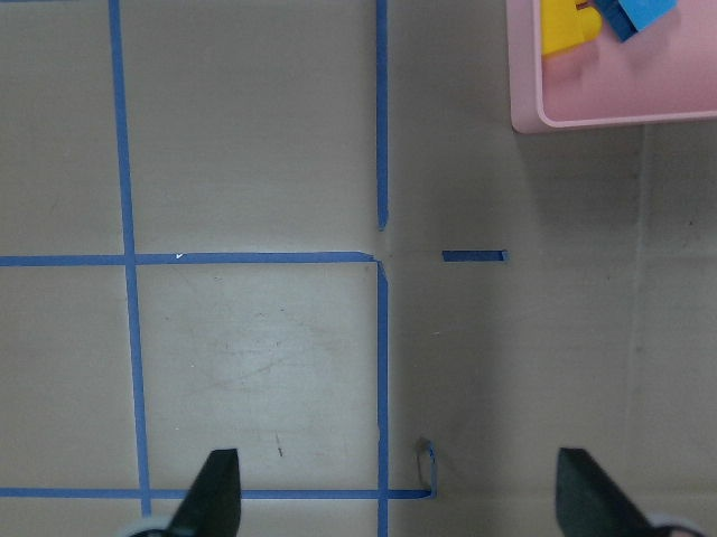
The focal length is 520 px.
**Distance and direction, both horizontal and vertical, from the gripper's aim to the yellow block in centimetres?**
15.7 centimeters right, 22.7 centimeters up

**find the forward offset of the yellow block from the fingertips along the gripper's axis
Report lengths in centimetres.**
~29.8 centimeters

